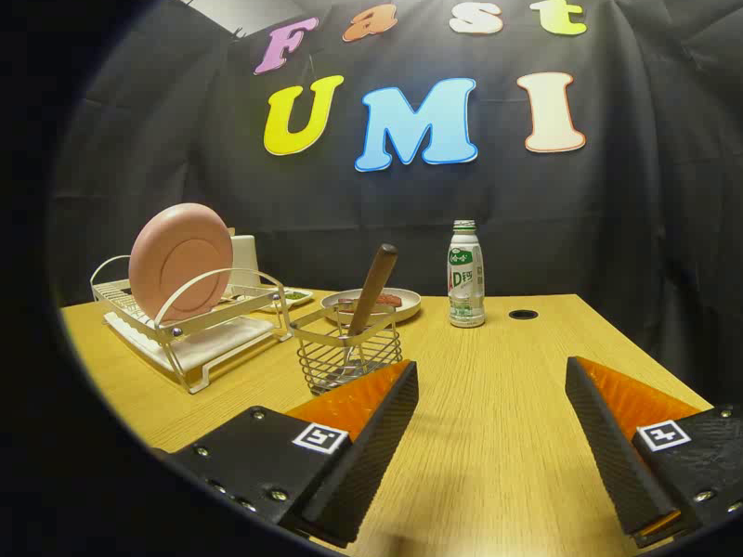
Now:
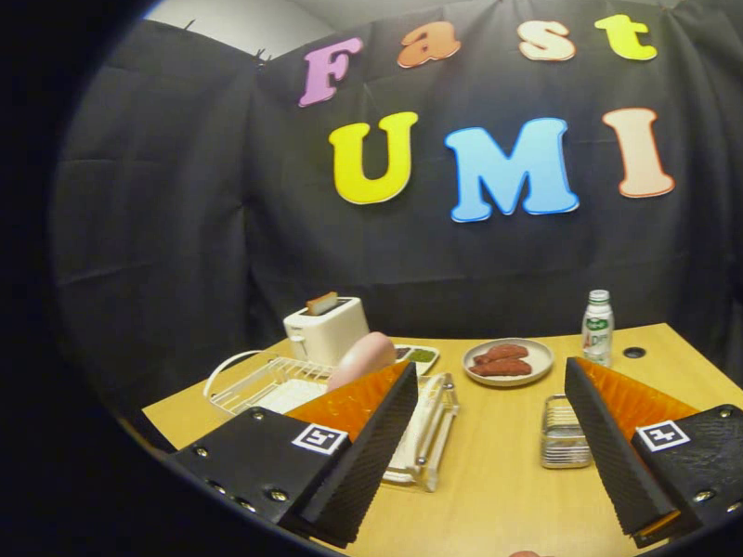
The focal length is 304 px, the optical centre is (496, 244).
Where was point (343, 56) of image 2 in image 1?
[300, 32]
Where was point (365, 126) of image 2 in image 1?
[299, 88]
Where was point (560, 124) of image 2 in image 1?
[469, 83]
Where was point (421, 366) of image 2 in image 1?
[287, 301]
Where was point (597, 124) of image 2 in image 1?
[510, 86]
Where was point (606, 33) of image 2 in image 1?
[539, 13]
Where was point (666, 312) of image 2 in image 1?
[578, 281]
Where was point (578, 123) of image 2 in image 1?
[491, 85]
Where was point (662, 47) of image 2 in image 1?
[594, 25]
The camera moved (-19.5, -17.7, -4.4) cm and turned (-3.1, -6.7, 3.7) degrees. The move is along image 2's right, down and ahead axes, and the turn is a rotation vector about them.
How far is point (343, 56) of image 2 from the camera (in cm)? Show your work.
In image 1: (300, 32)
Lens distortion: too large to triangulate
Depth by eye ≈ 78.8 cm
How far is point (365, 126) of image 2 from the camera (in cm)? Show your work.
In image 1: (299, 88)
Lens distortion: too large to triangulate
Depth by eye ≈ 81.0 cm
